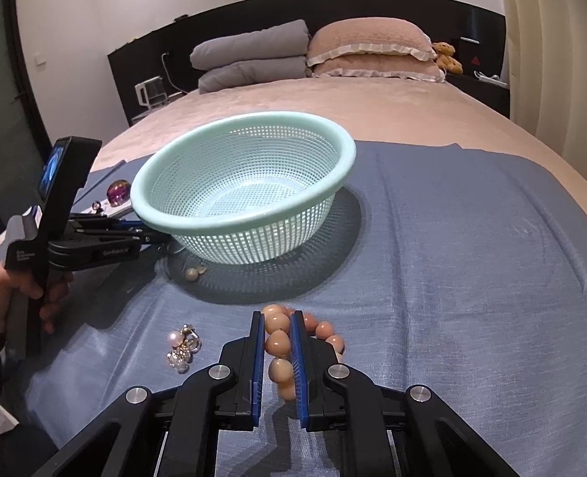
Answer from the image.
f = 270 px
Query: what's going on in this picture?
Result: a gripper is reaching toward some beaded jewelry on a cloth-covered bed, with a basket and a hand holding another gripper device nearby.
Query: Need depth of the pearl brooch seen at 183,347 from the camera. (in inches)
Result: approx. 6.7 inches
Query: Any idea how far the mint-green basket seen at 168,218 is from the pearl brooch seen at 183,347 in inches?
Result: approx. 3.7 inches
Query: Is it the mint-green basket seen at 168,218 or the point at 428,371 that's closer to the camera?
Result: the point at 428,371
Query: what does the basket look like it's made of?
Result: perforated plastic
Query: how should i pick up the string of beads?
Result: gently, without tugging on the string
